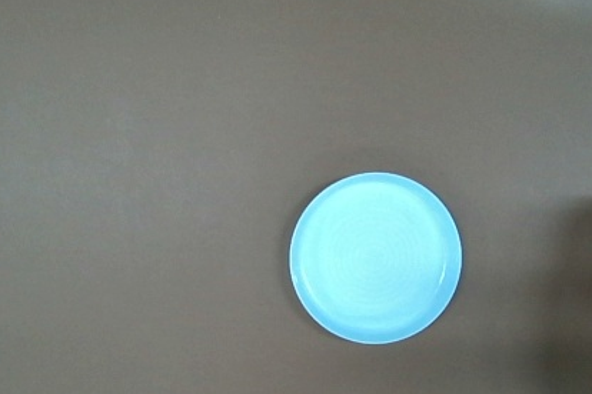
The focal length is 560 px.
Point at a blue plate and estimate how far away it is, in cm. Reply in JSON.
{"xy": [375, 256], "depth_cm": 61.3}
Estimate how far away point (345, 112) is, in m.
0.605
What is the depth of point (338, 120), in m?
0.606
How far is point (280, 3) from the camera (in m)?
0.595
